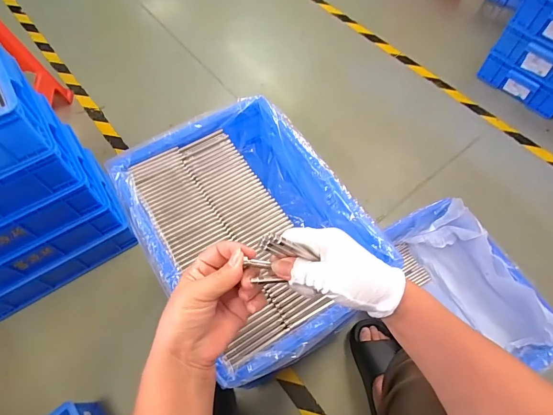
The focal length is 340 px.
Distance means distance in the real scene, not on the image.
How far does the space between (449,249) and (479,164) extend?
357mm

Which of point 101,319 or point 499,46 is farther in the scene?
point 499,46

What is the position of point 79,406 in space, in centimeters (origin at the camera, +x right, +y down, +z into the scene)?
(-38.6, 38.9, 66.7)

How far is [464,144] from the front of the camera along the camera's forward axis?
42.19 inches

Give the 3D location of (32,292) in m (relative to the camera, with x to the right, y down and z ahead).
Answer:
(-0.599, 0.209, 0.835)

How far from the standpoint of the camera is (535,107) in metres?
1.12

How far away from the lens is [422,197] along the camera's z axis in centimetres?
104.5

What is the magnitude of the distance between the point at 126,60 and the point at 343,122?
915mm

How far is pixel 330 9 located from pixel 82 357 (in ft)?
4.81

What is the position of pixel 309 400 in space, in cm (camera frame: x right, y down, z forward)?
(7.5, 43.4, 76.3)

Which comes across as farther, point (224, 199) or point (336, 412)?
point (336, 412)

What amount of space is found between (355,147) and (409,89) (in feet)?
0.94

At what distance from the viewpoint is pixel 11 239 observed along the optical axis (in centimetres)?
69.4

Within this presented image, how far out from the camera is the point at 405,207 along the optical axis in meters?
1.02

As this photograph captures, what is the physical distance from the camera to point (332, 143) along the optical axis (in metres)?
1.07

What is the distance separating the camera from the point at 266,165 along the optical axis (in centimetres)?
68.9

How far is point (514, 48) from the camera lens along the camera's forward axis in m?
1.06

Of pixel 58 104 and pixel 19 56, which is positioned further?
pixel 58 104

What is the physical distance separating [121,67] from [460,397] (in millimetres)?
1504

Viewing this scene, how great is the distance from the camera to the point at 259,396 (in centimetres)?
76.6

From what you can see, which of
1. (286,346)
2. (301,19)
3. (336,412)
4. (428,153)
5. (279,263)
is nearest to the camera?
(279,263)

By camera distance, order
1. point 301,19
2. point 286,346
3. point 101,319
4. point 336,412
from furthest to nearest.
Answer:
point 301,19 > point 101,319 > point 336,412 > point 286,346

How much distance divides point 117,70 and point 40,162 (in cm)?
91.9
